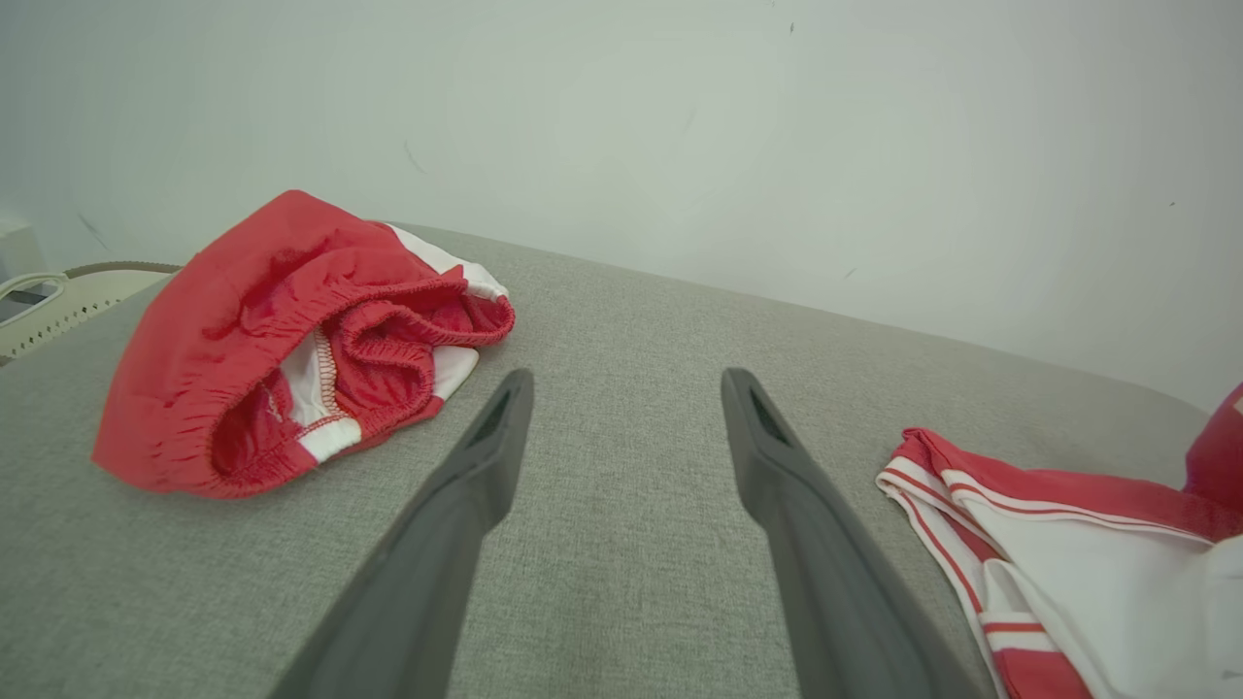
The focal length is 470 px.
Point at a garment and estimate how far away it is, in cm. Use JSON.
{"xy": [308, 333], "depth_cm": 18.6}
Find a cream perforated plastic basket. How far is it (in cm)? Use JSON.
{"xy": [92, 287], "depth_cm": 56.8}
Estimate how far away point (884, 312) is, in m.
0.633
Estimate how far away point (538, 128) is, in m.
0.532
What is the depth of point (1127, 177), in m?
0.535
